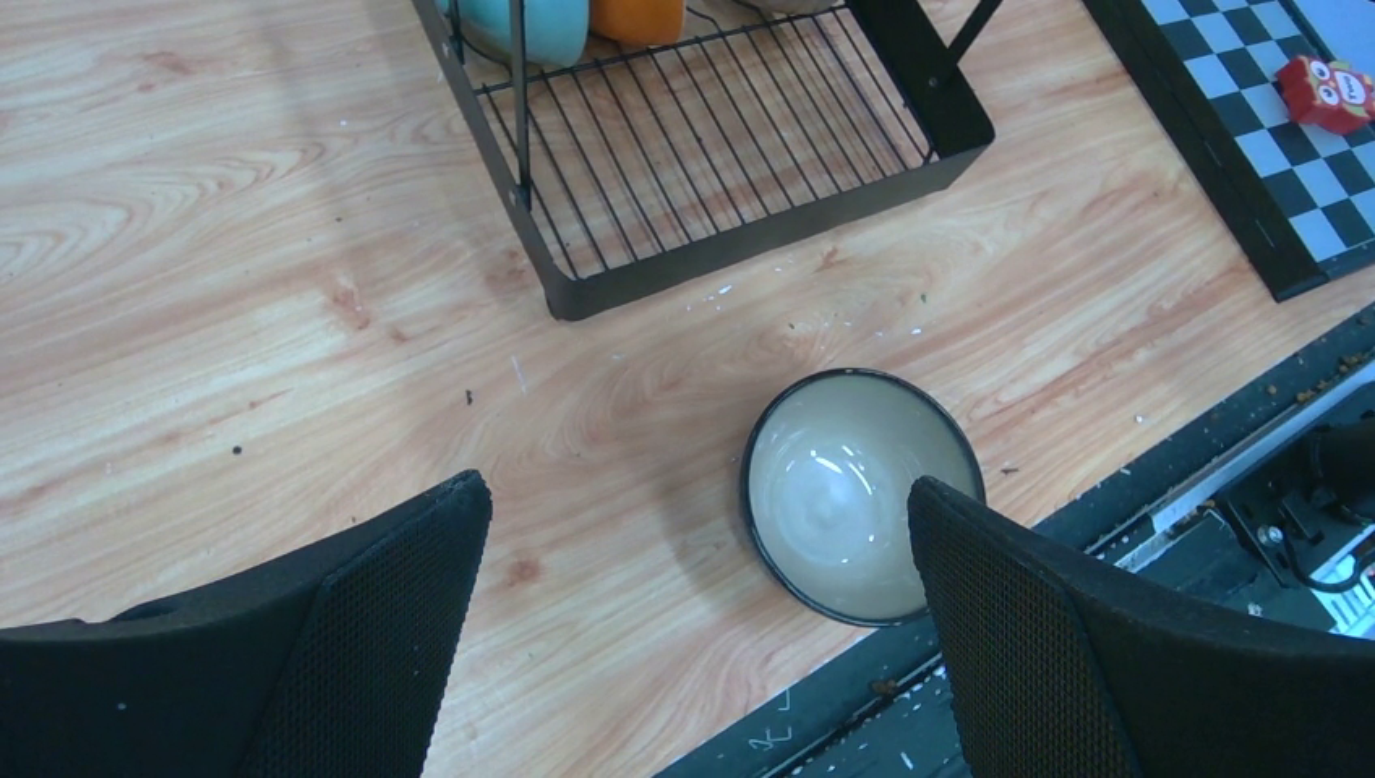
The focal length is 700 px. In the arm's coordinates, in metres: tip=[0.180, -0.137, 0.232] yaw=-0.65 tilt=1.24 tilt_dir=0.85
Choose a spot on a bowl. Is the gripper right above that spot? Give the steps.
Bowl: at (856, 433)
Where the gripper would land: (610, 584)
Gap right in the picture ≈ 0.124 m
Gap up in the picture ≈ 0.080 m
Picture right, in the arm's axes = (cos(yaw), sin(yaw)) = (cos(-0.65), sin(-0.65)) = (0.796, -0.605)
Picture up, in the arm's axes = (-sin(yaw), cos(yaw)) = (0.605, 0.796)
Move = gap right × picture right + gap up × picture up = 0.124 × (0.796, -0.605) + 0.080 × (0.605, 0.796) = (0.147, -0.011) m
Target = tip + move = (0.180, -0.137) + (0.147, -0.011) = (0.327, -0.148) m
Length of the move = √(0.147² + (-0.011)²) = 0.147 m
Lined up (within 0.02 m)? 0.147 ≥ 0.02, so no
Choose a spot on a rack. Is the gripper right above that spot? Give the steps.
Rack: at (689, 153)
Where the gripper would land: (610, 584)
Gap right in the picture ≈ 0.032 m
Gap up in the picture ≈ 0.269 m
Picture right, in the arm's axes = (cos(yaw), sin(yaw)) = (cos(-0.65), sin(-0.65)) = (0.796, -0.605)
Picture up, in the arm's axes = (-sin(yaw), cos(yaw)) = (0.605, 0.796)
Move = gap right × picture right + gap up × picture up = 0.032 × (0.796, -0.605) + 0.269 × (0.605, 0.796) = (0.188, 0.195) m
Target = tip + move = (0.180, -0.137) + (0.188, 0.195) = (0.368, 0.058) m
Length of the move = √(0.188² + 0.195²) = 0.271 m
Lined up (within 0.02 m)? 0.271 ≥ 0.02, so no
